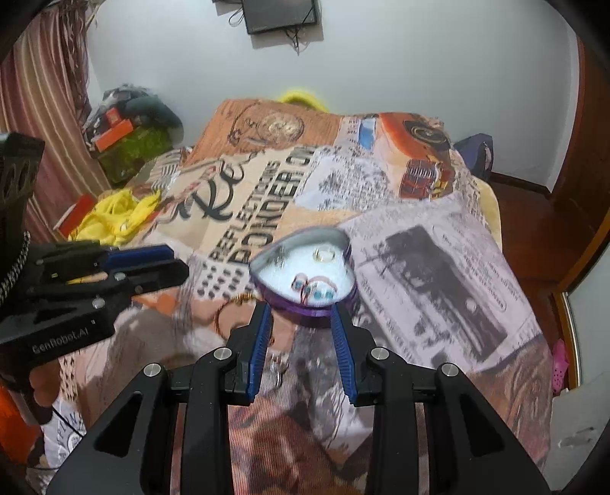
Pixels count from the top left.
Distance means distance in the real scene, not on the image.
distance from the spot at (199, 112) to the spot at (325, 344) is roughly 1722 millimeters
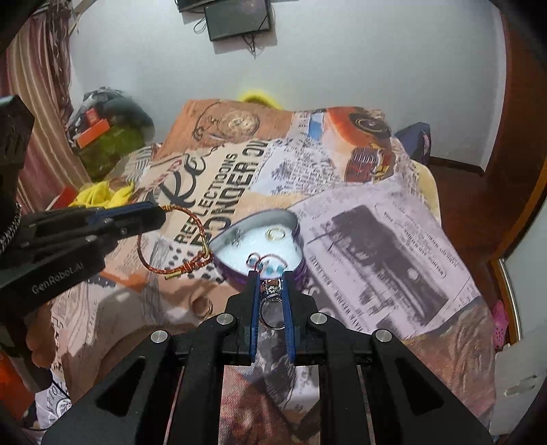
distance from the spot at (331, 270) to the spot at (115, 317) is roughly 229 millimeters
